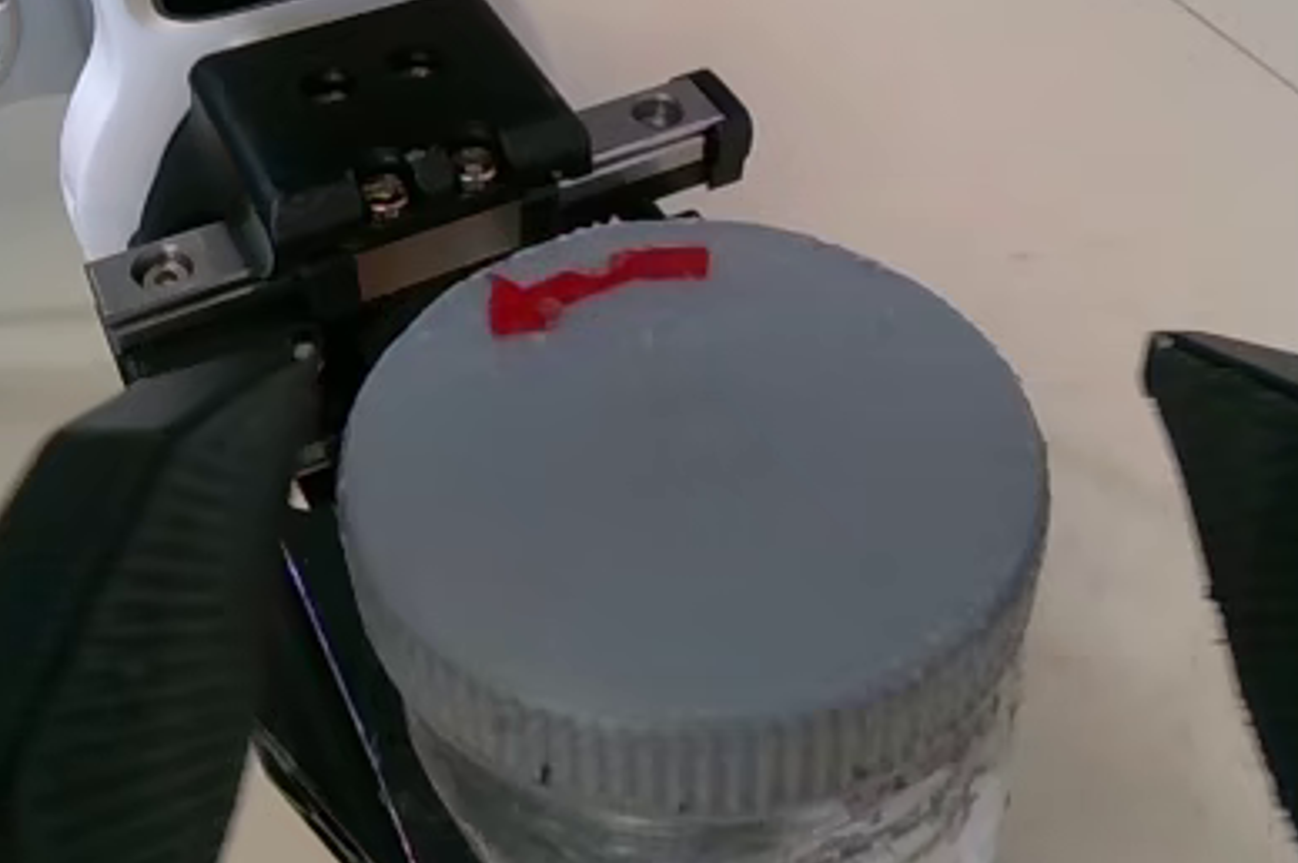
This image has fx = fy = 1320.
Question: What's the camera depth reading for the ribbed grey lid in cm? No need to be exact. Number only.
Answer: 8

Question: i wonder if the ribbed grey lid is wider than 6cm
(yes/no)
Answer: No.

